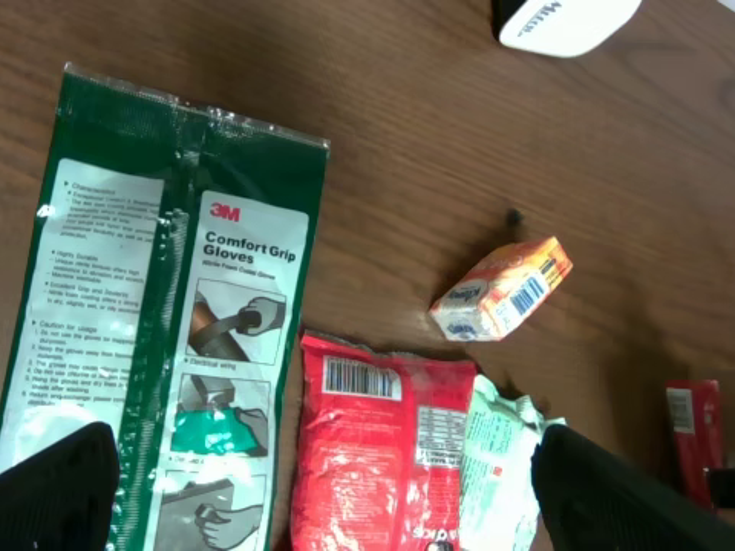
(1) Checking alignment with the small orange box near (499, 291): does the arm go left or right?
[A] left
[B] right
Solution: B
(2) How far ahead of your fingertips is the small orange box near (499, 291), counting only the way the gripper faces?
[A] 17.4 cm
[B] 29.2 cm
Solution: A
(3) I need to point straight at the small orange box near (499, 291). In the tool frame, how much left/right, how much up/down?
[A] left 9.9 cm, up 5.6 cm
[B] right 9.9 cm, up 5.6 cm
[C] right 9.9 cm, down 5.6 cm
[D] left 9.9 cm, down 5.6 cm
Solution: C
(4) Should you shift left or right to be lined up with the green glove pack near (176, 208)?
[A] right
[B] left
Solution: B
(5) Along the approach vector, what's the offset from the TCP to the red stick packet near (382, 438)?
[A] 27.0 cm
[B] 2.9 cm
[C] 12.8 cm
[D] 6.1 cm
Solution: C
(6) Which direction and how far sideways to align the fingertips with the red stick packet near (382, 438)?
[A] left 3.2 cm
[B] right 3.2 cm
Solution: B
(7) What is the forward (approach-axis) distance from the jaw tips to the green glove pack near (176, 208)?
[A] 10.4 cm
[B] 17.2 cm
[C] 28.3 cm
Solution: B
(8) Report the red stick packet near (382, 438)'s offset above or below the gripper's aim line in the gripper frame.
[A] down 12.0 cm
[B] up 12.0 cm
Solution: A
